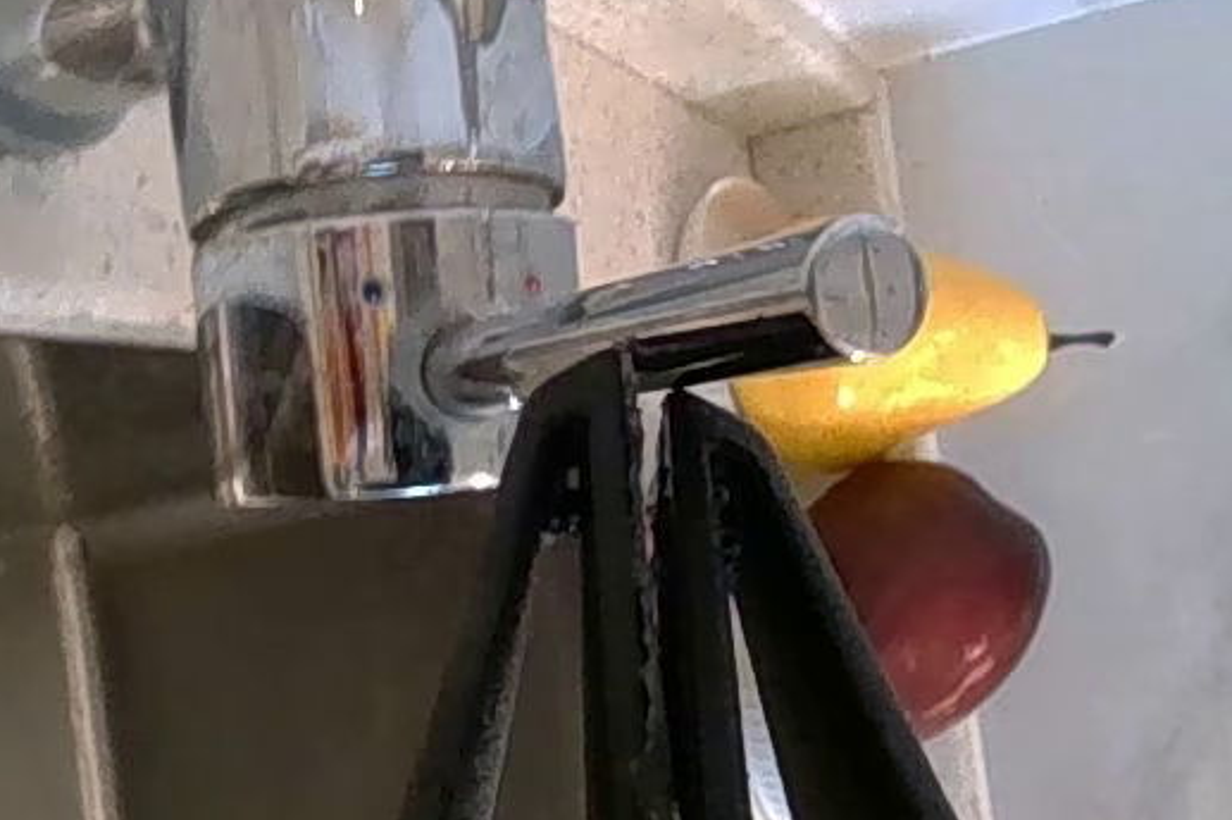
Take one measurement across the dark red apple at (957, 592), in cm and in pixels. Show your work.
True size ≈ 7.3 cm
Edge pixels: (892, 461), (1001, 681)
Size in the image = √((1001 - 892)² + (681 - 461)²) = 246 px
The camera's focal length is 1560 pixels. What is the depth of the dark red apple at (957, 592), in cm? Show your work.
Depth = focal length × true size / size in the image = 1560 × 7.3 / 246 = 46.3 cm
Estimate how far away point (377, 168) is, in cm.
20.1
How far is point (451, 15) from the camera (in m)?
0.212
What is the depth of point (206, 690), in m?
0.531
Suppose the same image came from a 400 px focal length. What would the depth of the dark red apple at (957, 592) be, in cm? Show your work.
Depth = focal length × true size / size in the image = 400 × 7.3 / 246 = 11.9 cm
